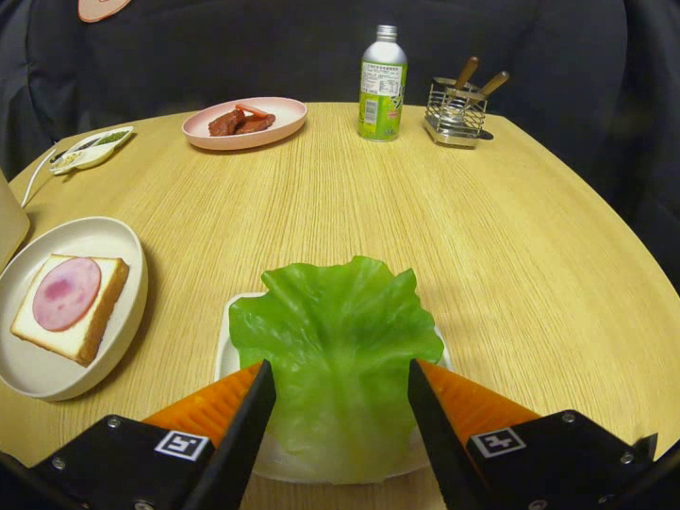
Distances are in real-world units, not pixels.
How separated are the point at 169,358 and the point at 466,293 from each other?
0.229 meters

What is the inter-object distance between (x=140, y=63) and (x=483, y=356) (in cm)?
100.3

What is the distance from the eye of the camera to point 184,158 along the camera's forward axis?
40.0cm

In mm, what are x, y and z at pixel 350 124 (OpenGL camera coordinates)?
(18, 259, -493)

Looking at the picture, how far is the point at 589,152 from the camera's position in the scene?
1.998 feet

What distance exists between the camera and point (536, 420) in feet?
0.229

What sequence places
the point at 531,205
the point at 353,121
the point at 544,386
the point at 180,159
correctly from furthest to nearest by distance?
the point at 353,121, the point at 180,159, the point at 531,205, the point at 544,386

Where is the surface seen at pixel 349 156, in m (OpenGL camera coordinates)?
(0.013, 0.154, -0.401)

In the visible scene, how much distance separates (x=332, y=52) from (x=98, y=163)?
55.8 centimetres

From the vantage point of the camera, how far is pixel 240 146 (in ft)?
1.292

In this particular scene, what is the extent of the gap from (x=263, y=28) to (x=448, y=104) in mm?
488

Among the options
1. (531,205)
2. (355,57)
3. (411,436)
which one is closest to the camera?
(411,436)

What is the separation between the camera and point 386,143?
0.434 m

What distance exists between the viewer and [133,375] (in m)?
0.163

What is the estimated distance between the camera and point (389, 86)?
362 mm

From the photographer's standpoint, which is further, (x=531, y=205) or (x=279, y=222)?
(x=531, y=205)

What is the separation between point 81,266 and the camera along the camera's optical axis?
19.7 cm

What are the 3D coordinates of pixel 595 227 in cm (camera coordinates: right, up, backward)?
(32.5, 3.5, -29.2)

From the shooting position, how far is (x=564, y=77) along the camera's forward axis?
48.5 cm

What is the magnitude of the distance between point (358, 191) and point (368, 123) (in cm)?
16.6

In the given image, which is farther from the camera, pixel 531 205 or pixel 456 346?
pixel 531 205

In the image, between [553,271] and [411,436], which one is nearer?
[411,436]

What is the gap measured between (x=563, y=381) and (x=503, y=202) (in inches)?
9.62
